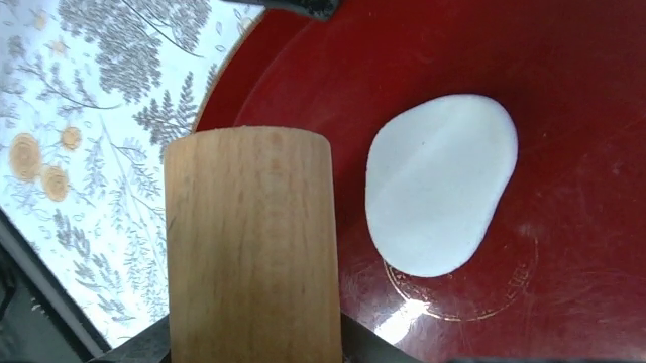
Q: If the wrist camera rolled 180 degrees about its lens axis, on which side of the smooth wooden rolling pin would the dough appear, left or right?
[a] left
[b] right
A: [a] left
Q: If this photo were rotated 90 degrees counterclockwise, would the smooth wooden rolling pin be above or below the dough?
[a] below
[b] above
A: [a] below
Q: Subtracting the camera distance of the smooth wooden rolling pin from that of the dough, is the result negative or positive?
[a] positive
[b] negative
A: [a] positive
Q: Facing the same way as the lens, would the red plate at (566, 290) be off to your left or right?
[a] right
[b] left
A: [a] right
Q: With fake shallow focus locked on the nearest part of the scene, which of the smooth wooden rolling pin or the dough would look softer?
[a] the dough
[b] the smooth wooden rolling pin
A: [a] the dough
